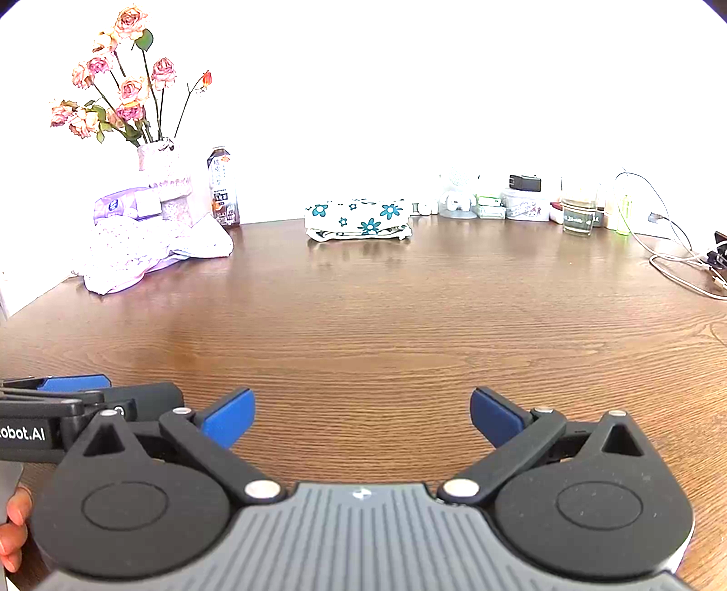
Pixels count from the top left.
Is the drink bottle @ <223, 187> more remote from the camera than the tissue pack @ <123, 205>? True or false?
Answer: true
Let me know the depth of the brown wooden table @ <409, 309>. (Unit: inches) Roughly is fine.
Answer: 12
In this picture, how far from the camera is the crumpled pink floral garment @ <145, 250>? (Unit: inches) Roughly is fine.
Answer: 18
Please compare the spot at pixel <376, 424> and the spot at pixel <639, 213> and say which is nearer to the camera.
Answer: spot at pixel <376, 424>
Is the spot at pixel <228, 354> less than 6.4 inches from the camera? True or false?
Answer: false
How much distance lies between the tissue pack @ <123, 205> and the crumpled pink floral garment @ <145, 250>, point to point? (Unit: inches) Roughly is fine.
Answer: 9
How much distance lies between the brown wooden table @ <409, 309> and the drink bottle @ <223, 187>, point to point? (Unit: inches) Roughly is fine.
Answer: 24
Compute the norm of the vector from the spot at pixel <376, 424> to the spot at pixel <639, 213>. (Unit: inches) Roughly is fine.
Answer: 36
